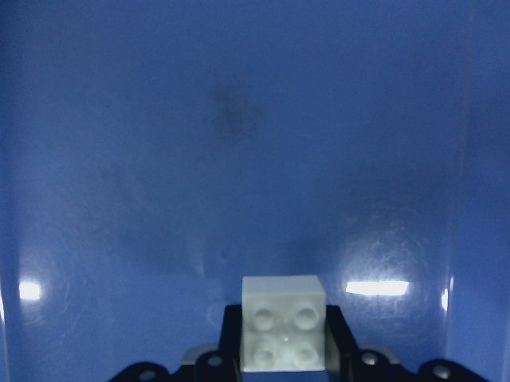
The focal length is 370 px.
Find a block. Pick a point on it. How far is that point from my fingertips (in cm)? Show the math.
Where the fingertips would meet: pixel (285, 324), depth ≈ 16.0 cm
Block: pixel (284, 306), depth ≈ 13.8 cm
Ahead = object depth - fingertip depth = 13.8 - 16.0 = -2.2 cm
Right of the fingertips ≈ -0.2 cm
Down from the fingertips ≈ -1.5 cm
Straight-line distance = √(ahead² + right² + down²) = √((-2.2)² + (-0.2)² + (-1.5)²) = 2.7 cm
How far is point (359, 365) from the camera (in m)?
0.112
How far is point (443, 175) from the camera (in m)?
0.172
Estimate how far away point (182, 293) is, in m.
0.180
